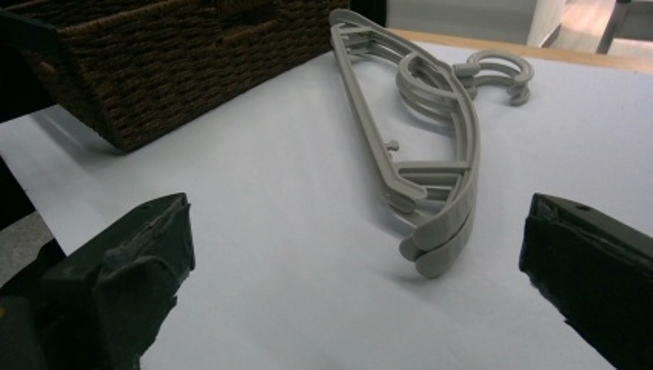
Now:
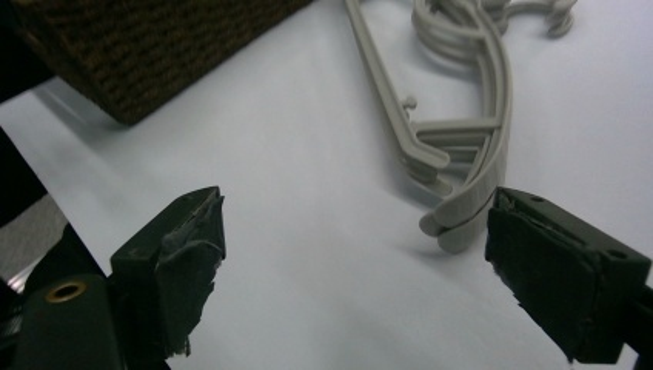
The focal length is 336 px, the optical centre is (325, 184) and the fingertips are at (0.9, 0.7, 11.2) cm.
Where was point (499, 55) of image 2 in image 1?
[469, 112]
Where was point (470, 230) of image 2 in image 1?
[444, 255]
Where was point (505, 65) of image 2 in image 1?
[474, 120]
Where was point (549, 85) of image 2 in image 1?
[512, 142]
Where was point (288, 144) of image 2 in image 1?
[279, 177]
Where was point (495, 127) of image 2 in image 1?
[465, 168]
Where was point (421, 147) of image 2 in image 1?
[402, 181]
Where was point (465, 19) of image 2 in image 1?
[442, 83]
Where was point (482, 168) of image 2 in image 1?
[456, 197]
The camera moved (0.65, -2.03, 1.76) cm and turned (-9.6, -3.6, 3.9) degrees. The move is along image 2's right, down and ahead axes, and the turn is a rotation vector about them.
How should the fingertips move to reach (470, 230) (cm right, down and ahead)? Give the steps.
Same point in image 1: (444, 255)
Lens distortion: small
Corrected for the turn = (444, 255) rotated by (9.6, 3.6, -3.9) degrees = (469, 190)
Disparity in y = 190 - 230 = -40 px
Pixels from centre = 190 - 184 = 6 px
Depth = (focal length * move down - pixels from centre * move ahead) / disparity = (336 * (-2.03) - 6 * 1.76) / (-40) = (-682.08 - 10.56) / (-40) = -692.64 / (-40) = 17.3 cm
Right of the camera = (x - centre x) * depth / focal length = (470 - 325) * 17.3 / 336 = 7.5 cm
Down from the camera = (y - centre y) * depth / focal length = (230 - 184) * 17.3 / 336 = 2.4 cm
From the fingertips = (right, down, depth) - fingertips = (7.5, 2.4, 17.3) - (0.9, 0.7, 11.2) = (6.6, 1.7, 6.1) cm
Would closing now pinch that exact spot? no
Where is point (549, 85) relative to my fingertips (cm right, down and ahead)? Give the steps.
Same point in image 1: (512, 142)
Lens distortion: small
Corrected for the turn = (512, 142) rotated by (9.6, 3.6, -3.9) degrees = (543, 66)
Disparity in y = 66 - 85 = -19 px
Pixels from centre = 66 - 184 = -118 px
Depth = (focal length * move down - pixels from centre * move ahead) / disparity = (336 * (-2.03) - (-118) * 1.76) / (-19) = (-682.08 - (-207.68)) / (-19) = -474.4 / (-19) = 25.0 cm
Right of the camera = (x - centre x) * depth / focal length = (549 - 325) * 25.0 / 336 = 16.7 cm
Down from the camera = (y - centre y) * depth / focal length = (85 - 184) * 25.0 / 336 = -7.4 cm
From the fingertips = (right, down, depth) - fingertips = (16.7, -7.4, 25.0) - (0.9, 0.7, 11.2) = (15.8, -8.1, 13.8) cm
Would closing now pinch that exact spot? no
